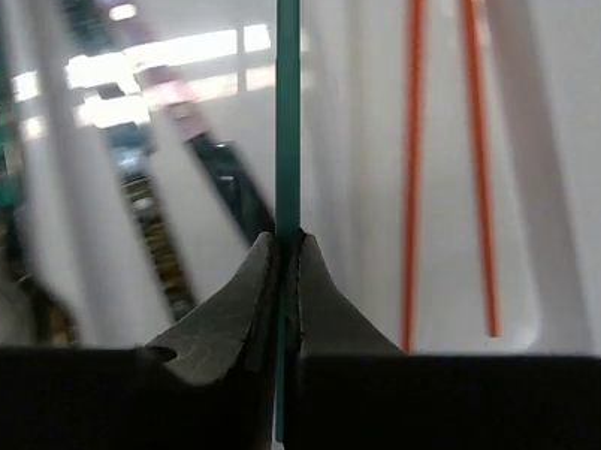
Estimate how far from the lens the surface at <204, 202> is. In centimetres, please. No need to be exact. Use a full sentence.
The surface at <204, 202> is at a depth of 26 centimeters.
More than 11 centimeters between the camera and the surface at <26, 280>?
Yes.
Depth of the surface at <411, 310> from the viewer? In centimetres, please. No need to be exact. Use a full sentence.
The photo places the surface at <411, 310> at a depth of 28 centimeters.
